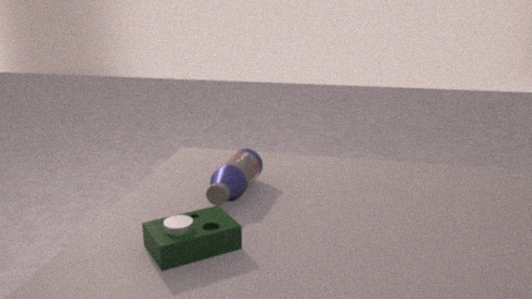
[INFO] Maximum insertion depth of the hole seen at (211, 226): 0.7 cm
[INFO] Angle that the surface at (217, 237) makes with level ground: 89°
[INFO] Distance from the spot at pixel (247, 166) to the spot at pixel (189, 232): 19.2 cm
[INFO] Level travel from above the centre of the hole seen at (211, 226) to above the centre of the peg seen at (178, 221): 3.8 cm
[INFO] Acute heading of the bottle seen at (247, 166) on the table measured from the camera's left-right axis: 73°
